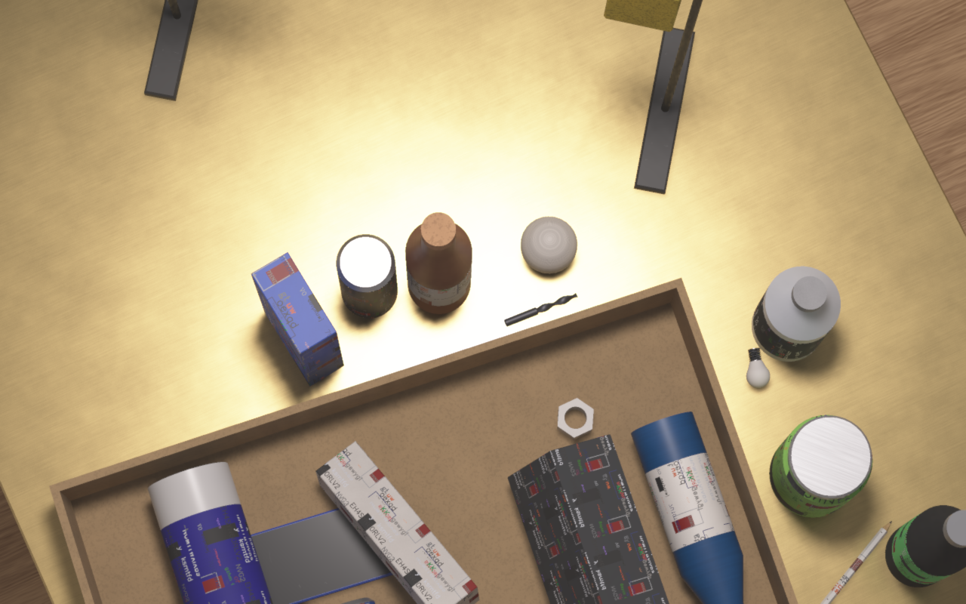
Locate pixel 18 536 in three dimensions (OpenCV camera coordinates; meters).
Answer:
(-0.544, 0.274, 3.170)

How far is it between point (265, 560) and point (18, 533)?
778 mm

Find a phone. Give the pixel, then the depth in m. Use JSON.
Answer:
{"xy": [315, 558], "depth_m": 2.476}

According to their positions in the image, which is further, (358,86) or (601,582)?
(358,86)

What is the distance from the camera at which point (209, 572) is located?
2.40 metres

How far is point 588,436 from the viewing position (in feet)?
8.23

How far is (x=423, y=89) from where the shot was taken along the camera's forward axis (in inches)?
101.30

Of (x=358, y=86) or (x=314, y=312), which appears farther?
(x=358, y=86)

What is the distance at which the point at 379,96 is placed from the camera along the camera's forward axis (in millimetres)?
2571

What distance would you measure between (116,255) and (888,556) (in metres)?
0.77

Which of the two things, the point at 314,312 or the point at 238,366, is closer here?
the point at 314,312

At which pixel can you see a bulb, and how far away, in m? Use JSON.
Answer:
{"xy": [757, 370], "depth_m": 2.504}

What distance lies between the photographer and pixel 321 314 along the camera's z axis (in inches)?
92.54

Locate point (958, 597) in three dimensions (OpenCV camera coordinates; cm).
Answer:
(43.7, 27.1, 248.8)

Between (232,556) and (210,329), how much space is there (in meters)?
0.23

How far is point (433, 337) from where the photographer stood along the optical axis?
252.8cm

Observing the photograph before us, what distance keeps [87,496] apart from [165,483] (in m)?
0.11

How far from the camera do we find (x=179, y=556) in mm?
2418

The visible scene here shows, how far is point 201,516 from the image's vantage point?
2.41 meters
